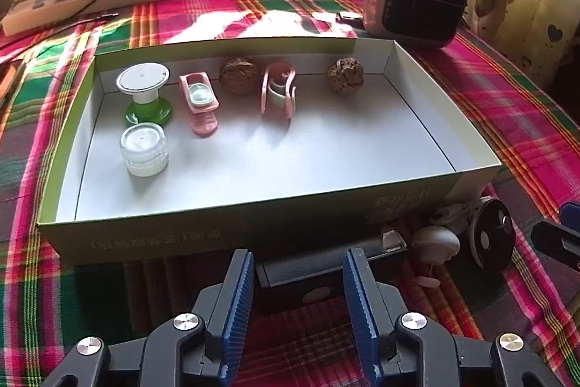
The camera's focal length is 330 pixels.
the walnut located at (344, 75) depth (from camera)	228mm
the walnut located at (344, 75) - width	29mm
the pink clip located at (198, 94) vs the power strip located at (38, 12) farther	the power strip
